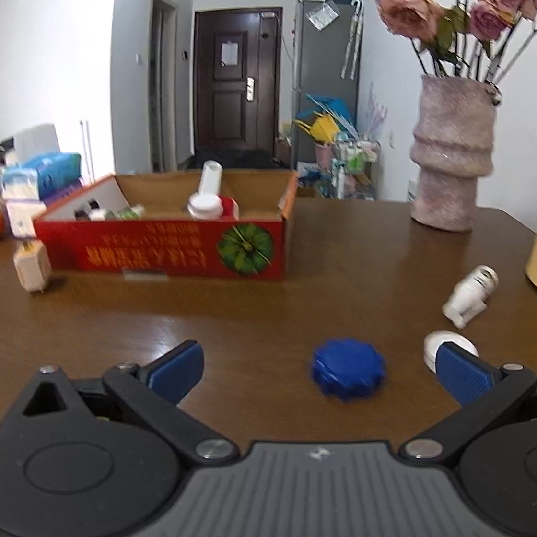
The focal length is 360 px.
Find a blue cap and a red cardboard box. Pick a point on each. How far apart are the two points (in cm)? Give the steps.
Blue cap: at (347, 367), depth ≈ 24.5 cm
Red cardboard box: at (167, 245), depth ≈ 35.5 cm
Difference across the image ≈ 20.5 cm
Depth difference = 35.5 − 24.5 = 11.0 cm
Distance = √(difference across the image² + depth difference²) = √(20.5² + 11.0²) = 23.3 cm
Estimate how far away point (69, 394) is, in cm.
6.3
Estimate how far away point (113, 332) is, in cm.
28.2
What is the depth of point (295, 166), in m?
3.048
